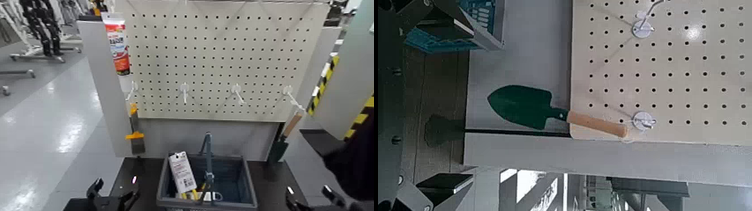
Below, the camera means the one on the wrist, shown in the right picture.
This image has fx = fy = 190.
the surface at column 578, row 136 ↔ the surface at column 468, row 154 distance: 272 millimeters
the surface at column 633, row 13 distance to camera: 367 millimeters
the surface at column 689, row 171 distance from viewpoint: 360 millimeters
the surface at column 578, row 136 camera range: 371 millimeters
